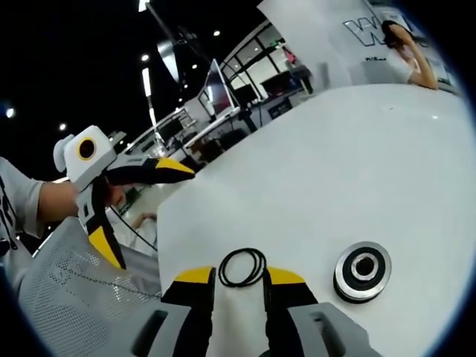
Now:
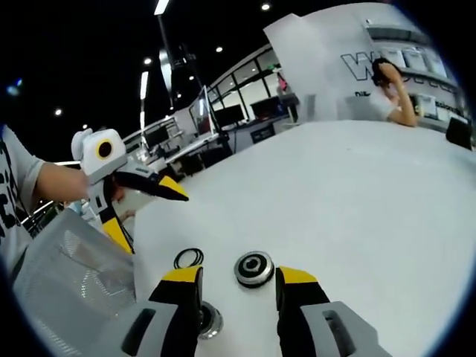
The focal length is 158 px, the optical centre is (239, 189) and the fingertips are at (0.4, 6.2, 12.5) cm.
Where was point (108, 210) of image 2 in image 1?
[96, 218]
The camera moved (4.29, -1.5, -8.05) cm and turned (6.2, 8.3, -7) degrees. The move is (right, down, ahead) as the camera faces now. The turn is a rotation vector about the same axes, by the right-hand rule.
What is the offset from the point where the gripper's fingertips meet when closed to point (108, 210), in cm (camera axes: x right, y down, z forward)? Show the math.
In image 1: (96, 218)
Lens distortion: significant, but it mostly cancels in the depth
Without the rotation = (96, 218) rotated by (-6.2, -8.3, 7) degrees = (39, 220)
Parallax in x = 39 − 108 = -69 px
Pixels from centre = 39 − 239 = -200 px
Depth = (focal length × move right − pixels from centre × move ahead) / parallax = (158 × 4.29 − (-200) × (-8.05)) / (-69) = (677.82 − 1610) / (-69) = -932.18 / (-69) = 13.5 cm
Right of the camera ≈ -15.1 cm
Down from the camera ≈ 2.5 cm
Offset = (right, down, depth) − fingertips = (-15.1, 2.5, 13.5) − (0.4, 6.2, 12.5) = (-15.5, -3.7, 1.0) cm
Between the fingers? no
